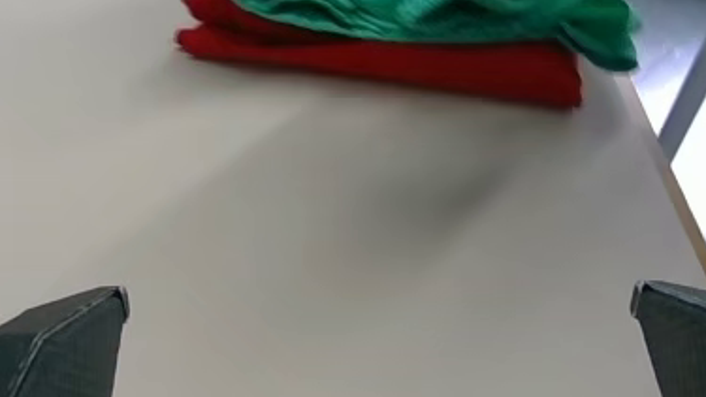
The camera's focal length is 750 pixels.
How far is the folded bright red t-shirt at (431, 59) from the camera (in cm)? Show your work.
Real size ≈ 19.0 cm
Edge pixels: (199, 22), (580, 83)
Size in pixels = √((580 − 199)² + (83 − 22)²) = 386 px
Depth = focal length × real size / size in pixels = 750 × 19.0 / 386 = 36.9 cm
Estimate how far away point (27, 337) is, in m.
0.074
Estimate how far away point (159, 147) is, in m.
0.297
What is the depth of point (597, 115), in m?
0.355
